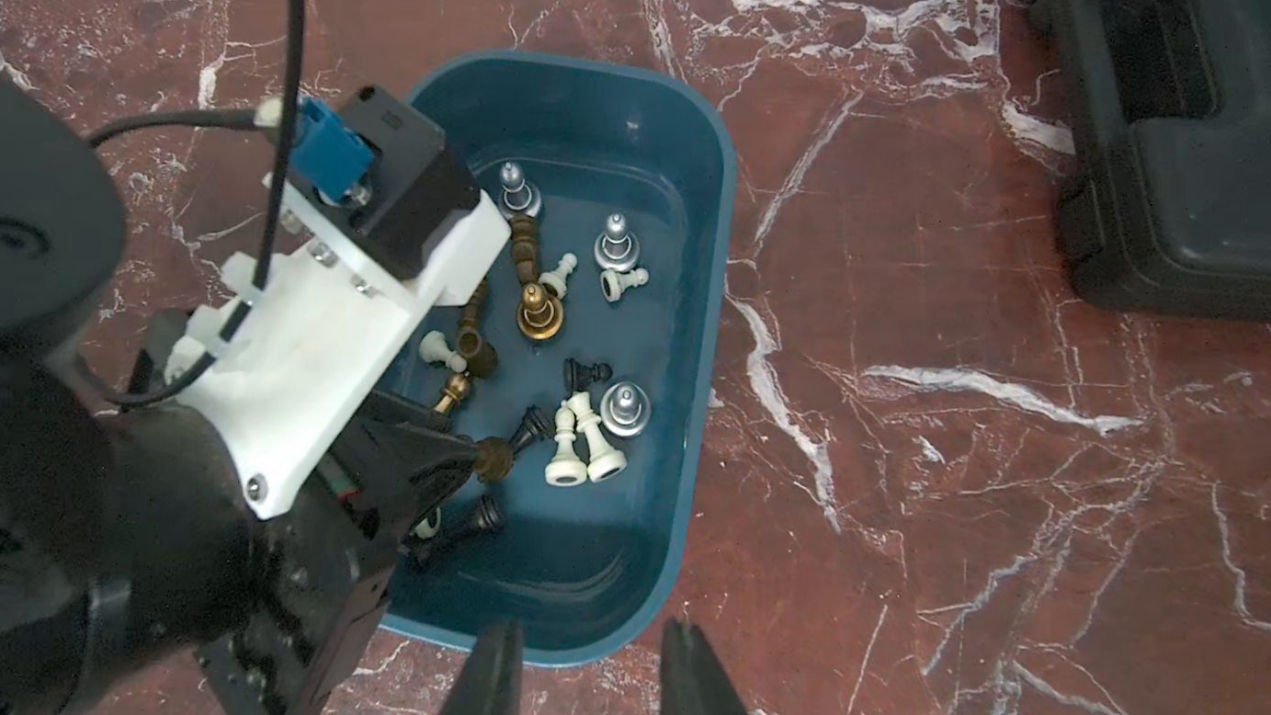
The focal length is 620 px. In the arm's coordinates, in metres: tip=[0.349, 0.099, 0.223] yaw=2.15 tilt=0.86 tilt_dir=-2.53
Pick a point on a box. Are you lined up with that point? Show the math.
Box: pixel (717, 255)
Going straight down, the gripper lands at: (604, 608)
Offset right in the image ~ 0.050 m
Offset up in the image ~ 0.131 m
Image right, in the arm's axes = (cos(yaw), sin(yaw)) = (cos(2.15), sin(2.15)) = (-0.547, 0.837)
Image up, in the arm's axes = (-sin(yaw), cos(yaw)) = (-0.837, -0.547)
Move = offset right * image right + offset up * image up = 0.050 * (-0.547, 0.837) + 0.131 * (-0.837, -0.547) = (-0.137, -0.030) m
New position = tip + move = (0.349, 0.099) + (-0.137, -0.030) = (0.212, 0.069) m
Distance to move = sqrt((-0.137)**2 + (-0.030)**2) = 0.140 m
Lined up (within 0.02 m)? 0.140 >= 0.02, so no
